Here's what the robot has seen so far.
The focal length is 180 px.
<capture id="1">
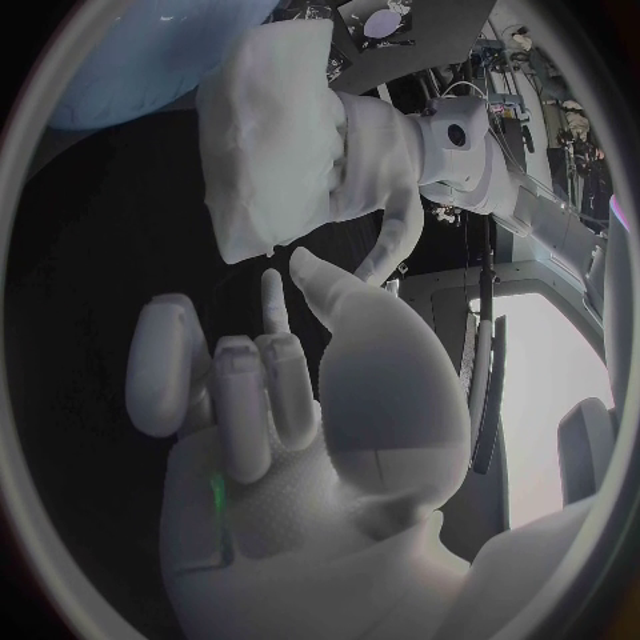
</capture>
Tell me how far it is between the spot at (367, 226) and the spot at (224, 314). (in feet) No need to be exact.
about 6 feet

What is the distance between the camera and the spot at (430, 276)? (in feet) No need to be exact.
about 9 feet

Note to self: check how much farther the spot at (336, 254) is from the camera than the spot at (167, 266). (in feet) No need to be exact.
about 3 feet

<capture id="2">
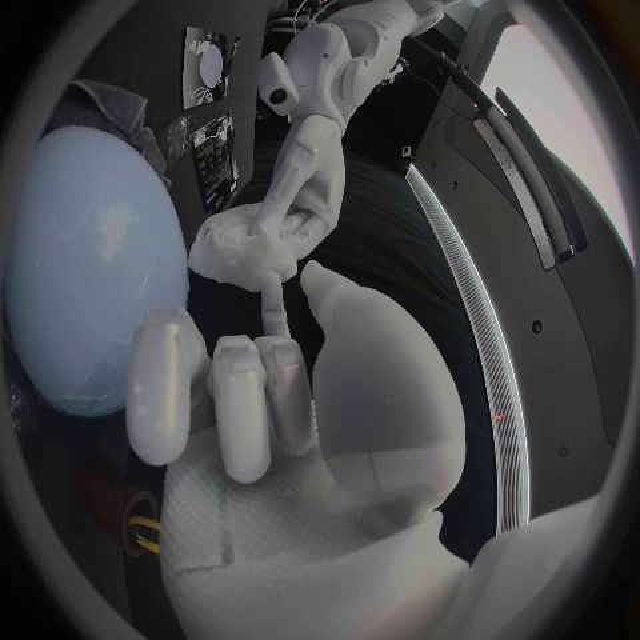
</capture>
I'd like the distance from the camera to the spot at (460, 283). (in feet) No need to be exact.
about 4 feet

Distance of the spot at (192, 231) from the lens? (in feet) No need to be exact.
about 1 foot

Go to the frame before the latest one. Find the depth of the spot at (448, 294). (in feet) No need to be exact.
about 7 feet

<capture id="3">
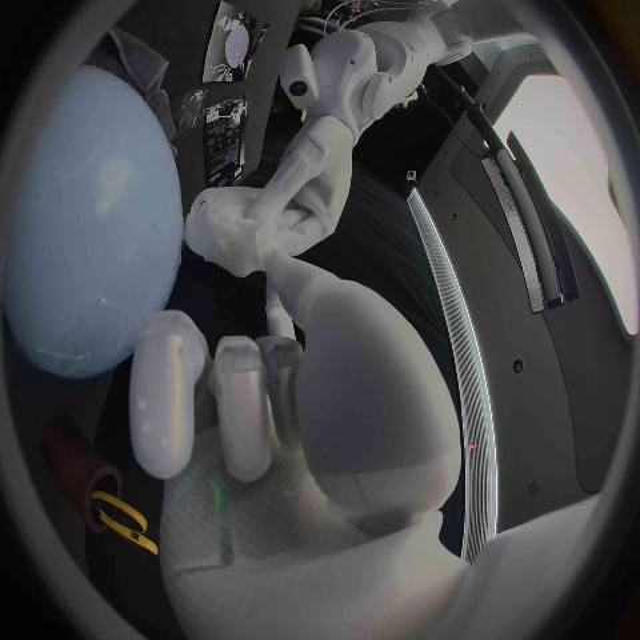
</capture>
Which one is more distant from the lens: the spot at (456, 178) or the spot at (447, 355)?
the spot at (456, 178)

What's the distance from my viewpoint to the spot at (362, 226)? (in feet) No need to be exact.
about 5 feet

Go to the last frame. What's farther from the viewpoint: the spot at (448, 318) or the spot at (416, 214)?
the spot at (416, 214)

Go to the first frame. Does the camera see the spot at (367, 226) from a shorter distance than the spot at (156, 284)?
no

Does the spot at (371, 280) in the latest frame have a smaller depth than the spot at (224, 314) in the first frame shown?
no

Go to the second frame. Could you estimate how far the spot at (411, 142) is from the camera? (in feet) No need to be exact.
about 7 feet

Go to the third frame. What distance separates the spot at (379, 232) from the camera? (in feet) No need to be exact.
about 5 feet

